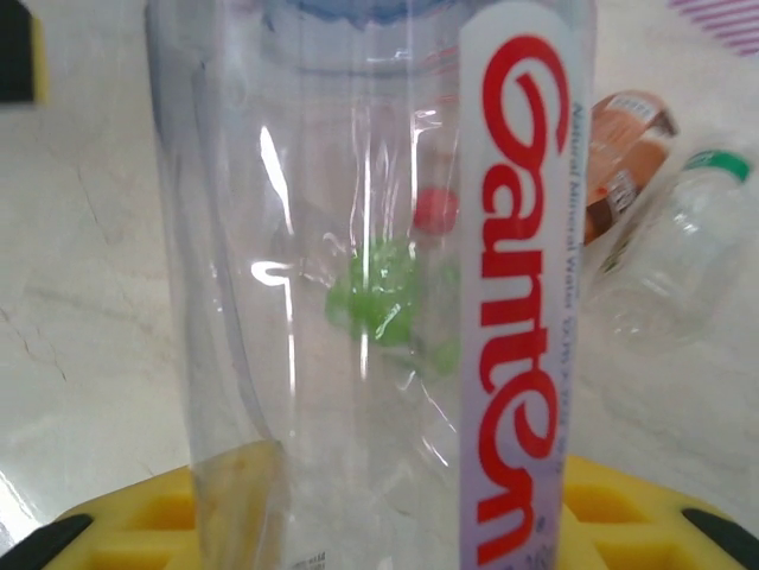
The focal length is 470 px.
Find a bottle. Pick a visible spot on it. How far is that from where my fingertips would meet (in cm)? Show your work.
Where the fingertips would meet: at (381, 462), depth ≈ 9.3 cm
Bottle: at (668, 272), depth ≈ 26.0 cm
Ahead = object depth - fingertip depth = 26.0 - 9.3 = 16.7 cm
Right of the fingertips ≈ 16.4 cm
Down from the fingertips ≈ -4.3 cm
Straight-line distance = sqrt(ahead^2 + right^2 + down^2) = sqrt(16.7^2 + 16.4^2 + (-4.3)^2) = 23.8 cm
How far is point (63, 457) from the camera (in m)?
0.237
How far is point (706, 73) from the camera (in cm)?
38.7
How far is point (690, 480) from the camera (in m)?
0.269
